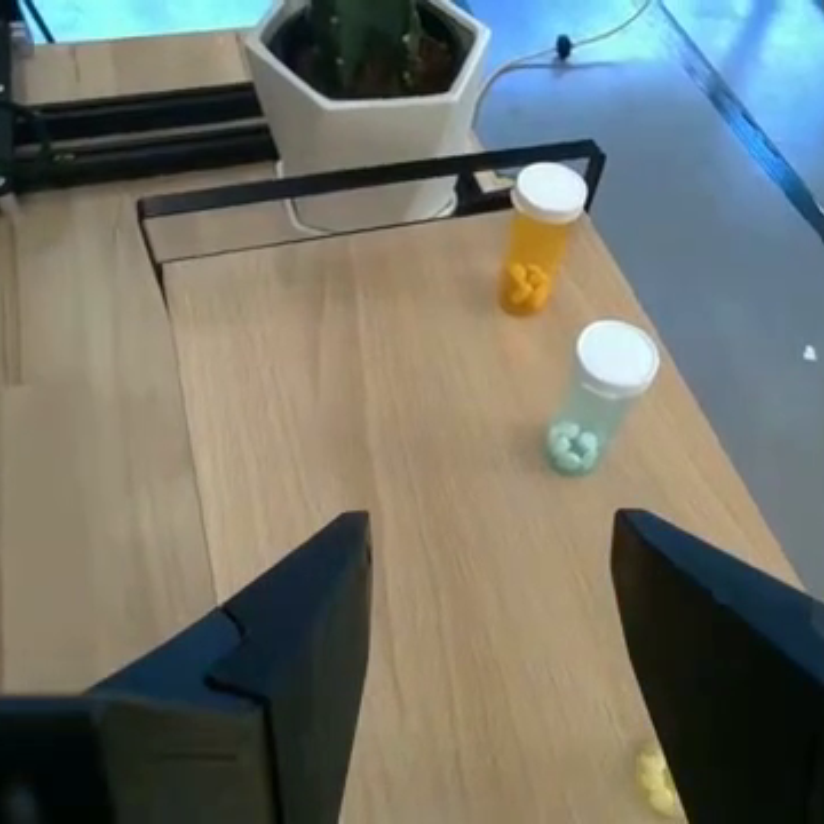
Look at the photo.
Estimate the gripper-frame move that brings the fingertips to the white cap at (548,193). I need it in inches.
Right: 1.2 inches; up: 1.4 inches; forward: 7.3 inches.
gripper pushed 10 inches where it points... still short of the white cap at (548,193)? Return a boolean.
False
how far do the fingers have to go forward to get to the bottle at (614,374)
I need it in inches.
Approx. 4.7 inches.
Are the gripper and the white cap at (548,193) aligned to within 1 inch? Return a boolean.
False
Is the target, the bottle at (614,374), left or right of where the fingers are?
Right.
